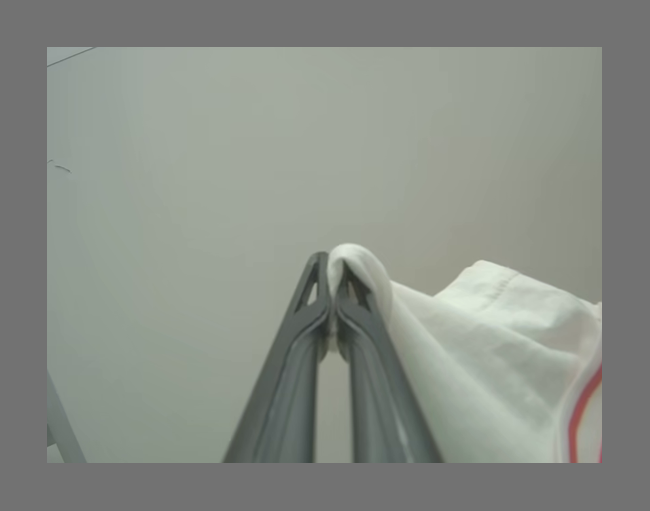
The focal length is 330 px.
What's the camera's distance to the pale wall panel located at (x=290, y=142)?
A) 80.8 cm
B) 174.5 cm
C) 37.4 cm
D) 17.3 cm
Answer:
C
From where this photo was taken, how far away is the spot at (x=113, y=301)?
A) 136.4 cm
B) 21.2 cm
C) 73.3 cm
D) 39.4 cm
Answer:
D
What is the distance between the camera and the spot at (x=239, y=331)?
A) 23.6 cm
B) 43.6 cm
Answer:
B
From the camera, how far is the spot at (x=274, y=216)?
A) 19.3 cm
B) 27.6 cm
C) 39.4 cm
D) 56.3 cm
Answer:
C
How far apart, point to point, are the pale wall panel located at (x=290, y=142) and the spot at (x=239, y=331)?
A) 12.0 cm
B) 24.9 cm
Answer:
B
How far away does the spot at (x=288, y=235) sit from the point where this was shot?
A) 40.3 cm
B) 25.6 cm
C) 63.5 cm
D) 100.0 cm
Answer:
A
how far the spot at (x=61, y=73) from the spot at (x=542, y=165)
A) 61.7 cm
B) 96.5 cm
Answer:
A
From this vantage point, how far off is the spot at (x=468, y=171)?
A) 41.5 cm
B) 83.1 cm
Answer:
A
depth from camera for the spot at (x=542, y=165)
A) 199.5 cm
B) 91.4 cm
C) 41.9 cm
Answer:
C
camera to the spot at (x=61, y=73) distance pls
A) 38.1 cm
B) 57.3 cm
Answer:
A
